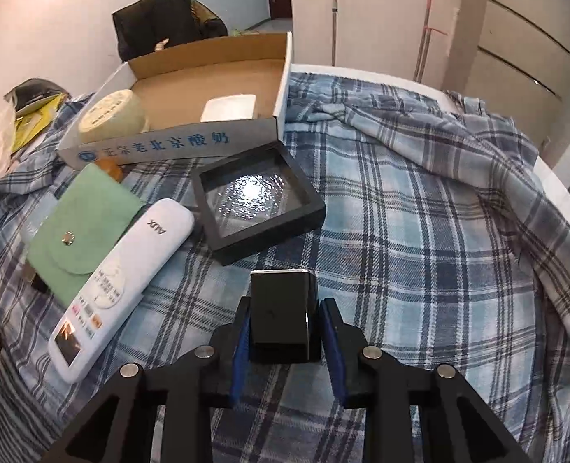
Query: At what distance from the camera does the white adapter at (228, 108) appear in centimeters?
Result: 19.1 centimeters
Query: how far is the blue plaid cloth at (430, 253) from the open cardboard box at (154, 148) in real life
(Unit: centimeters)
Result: 21.9 centimeters
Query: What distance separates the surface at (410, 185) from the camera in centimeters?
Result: 16.9 centimeters
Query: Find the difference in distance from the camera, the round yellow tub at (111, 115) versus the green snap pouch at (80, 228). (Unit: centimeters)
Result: 3.2 centimeters
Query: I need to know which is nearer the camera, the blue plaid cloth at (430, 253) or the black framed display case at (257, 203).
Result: the blue plaid cloth
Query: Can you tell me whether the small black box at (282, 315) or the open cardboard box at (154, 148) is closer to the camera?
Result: the small black box
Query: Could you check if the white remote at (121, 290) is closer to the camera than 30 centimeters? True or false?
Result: true
